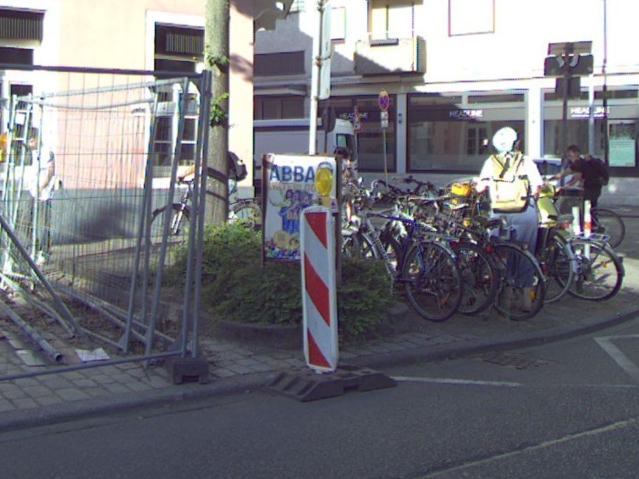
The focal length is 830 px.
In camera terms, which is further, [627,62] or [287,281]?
[627,62]

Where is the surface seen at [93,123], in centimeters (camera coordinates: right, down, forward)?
(-355, -172, 1265)

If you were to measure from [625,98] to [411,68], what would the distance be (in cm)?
638

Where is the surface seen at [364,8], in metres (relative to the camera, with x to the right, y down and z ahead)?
(1.55, -7.80, 29.42)

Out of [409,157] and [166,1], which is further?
[409,157]

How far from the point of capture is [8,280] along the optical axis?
8.20 metres

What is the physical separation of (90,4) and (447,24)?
17.8m

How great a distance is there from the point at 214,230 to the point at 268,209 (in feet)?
4.31

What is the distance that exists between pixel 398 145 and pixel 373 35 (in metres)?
3.74

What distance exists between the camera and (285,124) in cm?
2585

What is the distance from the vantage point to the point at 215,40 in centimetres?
825

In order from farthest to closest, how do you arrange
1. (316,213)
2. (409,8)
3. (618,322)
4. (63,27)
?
(409,8)
(63,27)
(618,322)
(316,213)

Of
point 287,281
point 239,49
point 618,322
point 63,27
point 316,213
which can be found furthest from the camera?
point 239,49

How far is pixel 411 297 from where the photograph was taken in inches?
324

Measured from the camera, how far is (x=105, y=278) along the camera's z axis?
812 centimetres

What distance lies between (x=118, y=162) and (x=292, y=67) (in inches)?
728

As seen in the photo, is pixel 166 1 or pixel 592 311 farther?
pixel 166 1

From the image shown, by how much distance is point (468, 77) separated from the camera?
27962mm

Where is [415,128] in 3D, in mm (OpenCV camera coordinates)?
(3359, -3891, 30914)

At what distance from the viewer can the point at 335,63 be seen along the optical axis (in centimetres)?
2986

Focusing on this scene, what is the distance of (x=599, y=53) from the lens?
86.4ft

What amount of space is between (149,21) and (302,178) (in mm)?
7288

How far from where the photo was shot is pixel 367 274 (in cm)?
738
